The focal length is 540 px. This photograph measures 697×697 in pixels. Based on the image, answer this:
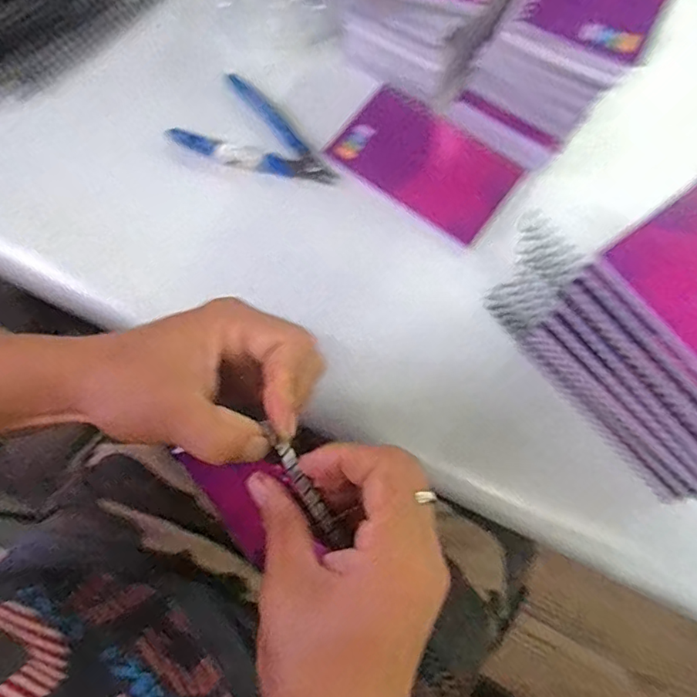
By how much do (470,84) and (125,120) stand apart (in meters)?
0.26

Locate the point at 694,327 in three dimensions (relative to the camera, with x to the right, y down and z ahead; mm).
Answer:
(163, -10, 254)

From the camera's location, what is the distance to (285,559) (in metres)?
0.21

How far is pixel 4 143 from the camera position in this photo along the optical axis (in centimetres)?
41.1

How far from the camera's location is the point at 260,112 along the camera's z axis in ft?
1.34

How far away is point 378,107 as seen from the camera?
0.41 m

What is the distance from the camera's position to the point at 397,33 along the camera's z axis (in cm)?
37.9

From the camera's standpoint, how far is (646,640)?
2.905 ft

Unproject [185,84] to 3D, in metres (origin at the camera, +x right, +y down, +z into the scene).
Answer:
(-0.123, -0.200, 0.409)

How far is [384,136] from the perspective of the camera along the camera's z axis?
400 millimetres

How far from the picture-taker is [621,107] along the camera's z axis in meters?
0.38

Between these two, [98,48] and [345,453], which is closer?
[345,453]

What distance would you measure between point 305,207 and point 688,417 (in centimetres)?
27.0

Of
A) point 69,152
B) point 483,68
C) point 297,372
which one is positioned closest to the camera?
point 297,372

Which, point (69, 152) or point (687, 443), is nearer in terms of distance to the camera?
point (687, 443)

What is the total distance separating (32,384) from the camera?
0.881 ft

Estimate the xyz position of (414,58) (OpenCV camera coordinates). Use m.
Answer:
(0.047, -0.208, 0.386)

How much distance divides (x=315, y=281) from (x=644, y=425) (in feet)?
0.72

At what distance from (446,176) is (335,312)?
5.15 inches

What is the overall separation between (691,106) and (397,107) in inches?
8.22

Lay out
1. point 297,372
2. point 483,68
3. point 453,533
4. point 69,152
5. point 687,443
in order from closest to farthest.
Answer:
point 297,372
point 687,443
point 483,68
point 69,152
point 453,533

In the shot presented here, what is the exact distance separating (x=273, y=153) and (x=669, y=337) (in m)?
0.28

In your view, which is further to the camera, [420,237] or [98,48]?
[98,48]
